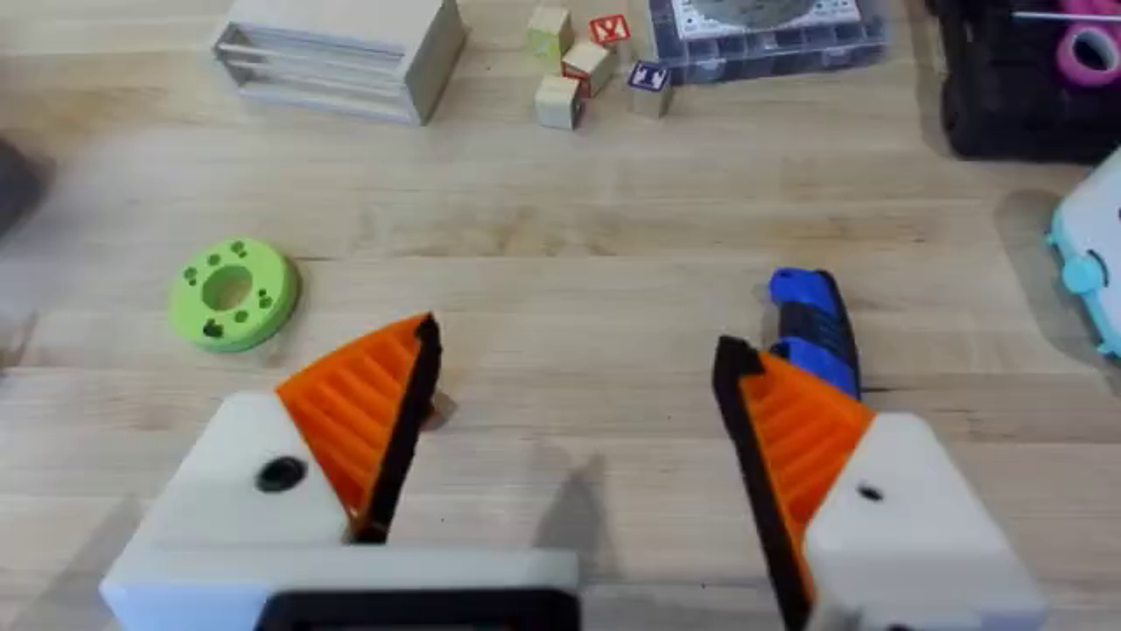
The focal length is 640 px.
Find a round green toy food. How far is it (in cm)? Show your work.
Position in the image: (235, 291)
Opposite edges: (190, 339), (278, 251)
Size in pixels = sqrt((278 - 190)**2 + (339 - 251)**2) = 124 px
Physical size ~ 8.6 cm
Distance = focal length * physical size / size in pixels = 640 * 8.6 / 124 = 44.4 cm
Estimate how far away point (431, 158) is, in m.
0.531
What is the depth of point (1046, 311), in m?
0.436
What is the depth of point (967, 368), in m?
0.422
